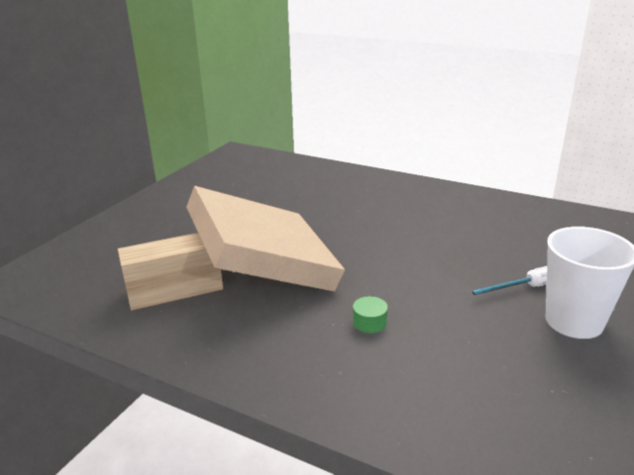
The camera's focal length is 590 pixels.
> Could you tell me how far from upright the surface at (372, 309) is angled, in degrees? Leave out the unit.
90
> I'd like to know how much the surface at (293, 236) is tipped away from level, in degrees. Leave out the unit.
26
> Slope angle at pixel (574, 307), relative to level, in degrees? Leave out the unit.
82
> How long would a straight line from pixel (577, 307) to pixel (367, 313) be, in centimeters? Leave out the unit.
21.3
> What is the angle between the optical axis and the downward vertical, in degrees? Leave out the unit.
61
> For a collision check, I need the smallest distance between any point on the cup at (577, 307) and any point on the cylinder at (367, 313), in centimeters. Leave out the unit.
17.0
